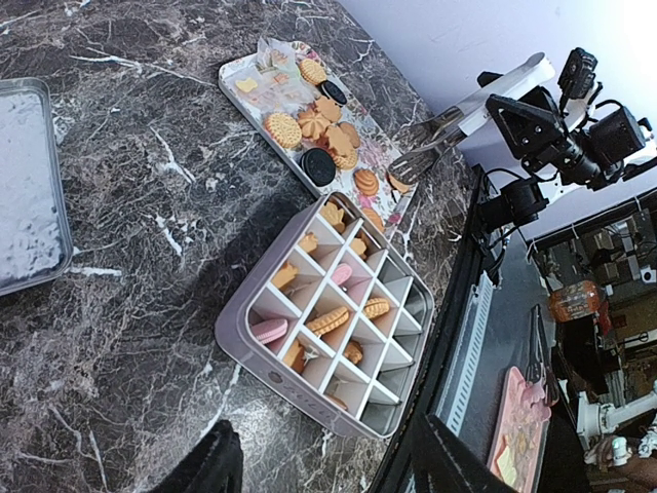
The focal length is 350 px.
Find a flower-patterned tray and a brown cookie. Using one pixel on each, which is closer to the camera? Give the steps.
Flower-patterned tray: pixel (377, 151), depth ≈ 51.9 cm
Brown cookie: pixel (281, 125), depth ≈ 38.7 cm
Compare the depths: 38.7 < 51.9
Answer: brown cookie
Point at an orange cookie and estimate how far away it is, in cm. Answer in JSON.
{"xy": [365, 180], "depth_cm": 46.3}
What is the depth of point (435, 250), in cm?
54.2
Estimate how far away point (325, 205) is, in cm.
35.1
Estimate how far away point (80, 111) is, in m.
0.25
